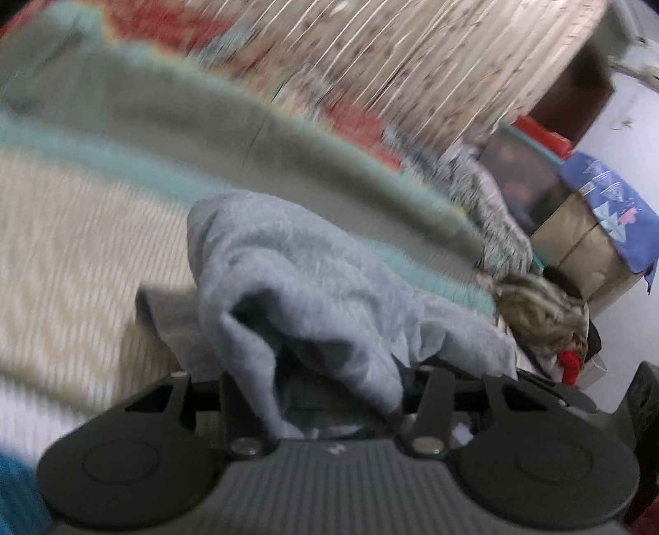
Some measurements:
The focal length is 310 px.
In camera coordinates, the spot at (307, 43) has a depth of 925 mm.
From the lens, the spot at (482, 73) is about 1089 mm away.
In the comparison between the spot at (182, 430) and the spot at (541, 262), the closer to the camera is the spot at (182, 430).
Between the spot at (545, 372) and the spot at (498, 85), the object deeper in the scene is the spot at (498, 85).
